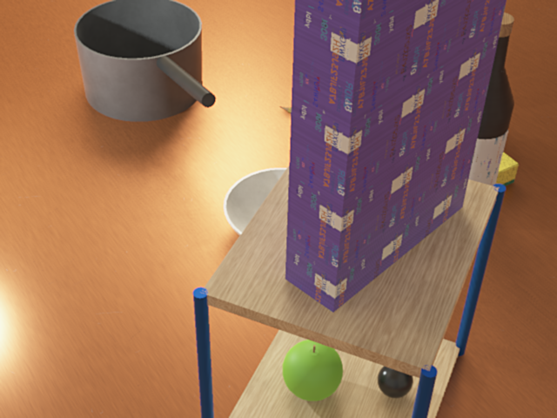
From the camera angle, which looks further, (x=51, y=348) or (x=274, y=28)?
(x=274, y=28)

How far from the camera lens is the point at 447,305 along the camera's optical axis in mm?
742

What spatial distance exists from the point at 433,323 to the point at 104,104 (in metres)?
0.800

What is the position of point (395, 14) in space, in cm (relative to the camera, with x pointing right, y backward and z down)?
(7.8, -57.9, -13.0)

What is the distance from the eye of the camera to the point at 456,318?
3.510 feet

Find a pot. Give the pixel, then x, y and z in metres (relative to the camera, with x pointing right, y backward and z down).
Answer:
[142,77], at (-0.207, -1.314, -0.199)

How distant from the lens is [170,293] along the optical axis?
109.2cm

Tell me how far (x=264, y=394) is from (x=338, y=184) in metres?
0.394

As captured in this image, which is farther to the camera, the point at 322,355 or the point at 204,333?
the point at 322,355

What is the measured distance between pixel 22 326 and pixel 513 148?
768mm

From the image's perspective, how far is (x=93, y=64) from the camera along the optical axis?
52.04 inches

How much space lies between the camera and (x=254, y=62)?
4.950 ft

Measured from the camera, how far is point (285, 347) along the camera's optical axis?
101.3cm

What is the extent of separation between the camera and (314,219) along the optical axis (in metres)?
0.687

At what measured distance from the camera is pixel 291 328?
0.727 metres

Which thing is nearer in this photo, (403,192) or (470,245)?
(403,192)

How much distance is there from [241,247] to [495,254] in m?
0.490

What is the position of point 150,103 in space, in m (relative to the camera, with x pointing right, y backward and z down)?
(-0.199, -1.348, -0.165)
